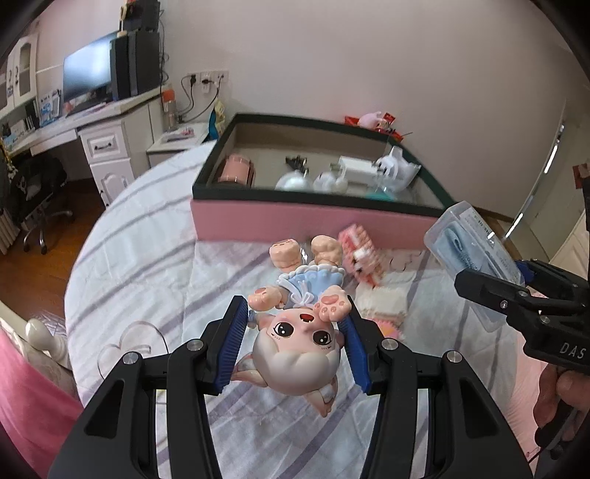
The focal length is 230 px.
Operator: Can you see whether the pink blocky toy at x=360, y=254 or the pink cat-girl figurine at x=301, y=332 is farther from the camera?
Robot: The pink blocky toy.
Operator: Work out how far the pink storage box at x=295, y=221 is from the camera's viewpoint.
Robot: 196 mm.
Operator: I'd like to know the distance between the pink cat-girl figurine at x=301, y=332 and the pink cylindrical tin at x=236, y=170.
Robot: 178 mm.
